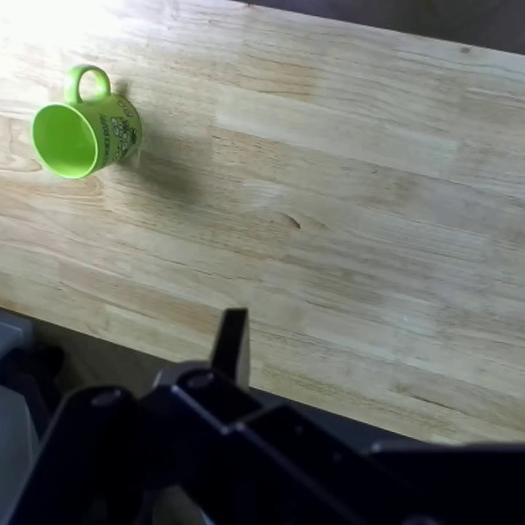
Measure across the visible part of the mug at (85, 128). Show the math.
Real span ~ 12.4 cm
Edge pixels: (43, 164), (123, 96)
Apparent span = sqrt((123 - 43)**2 + (164 - 96)**2) = 105 px
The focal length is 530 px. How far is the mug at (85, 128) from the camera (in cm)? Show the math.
Depth = focal length * real span / apparent span = 530 * 12.4 / 105 = 62.6 cm
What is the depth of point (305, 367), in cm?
76.4
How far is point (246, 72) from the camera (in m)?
0.60
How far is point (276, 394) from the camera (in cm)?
80.2
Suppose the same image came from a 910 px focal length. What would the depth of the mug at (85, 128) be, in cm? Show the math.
Depth = focal length * real span / apparent span = 910 * 12.4 / 105 = 107.5 cm
